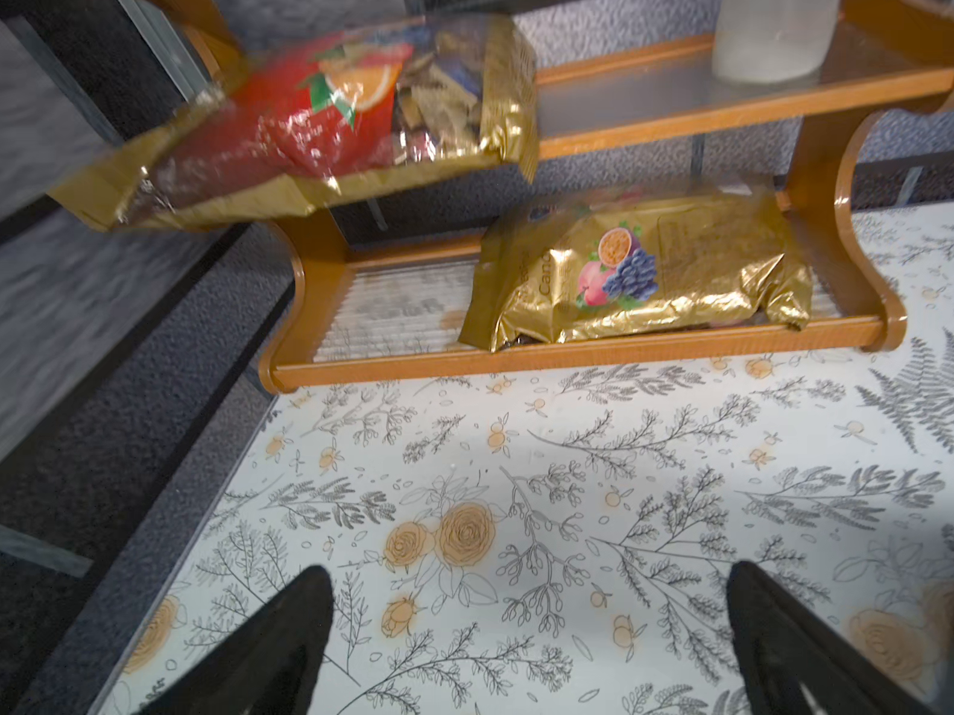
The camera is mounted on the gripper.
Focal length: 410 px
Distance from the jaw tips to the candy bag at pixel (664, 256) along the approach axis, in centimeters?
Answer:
Approx. 24.6 cm.
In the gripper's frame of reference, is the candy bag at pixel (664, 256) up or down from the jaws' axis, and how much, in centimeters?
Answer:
Up by 0.8 cm.
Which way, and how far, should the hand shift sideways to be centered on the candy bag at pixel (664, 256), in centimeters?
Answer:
Right by 10.8 cm.
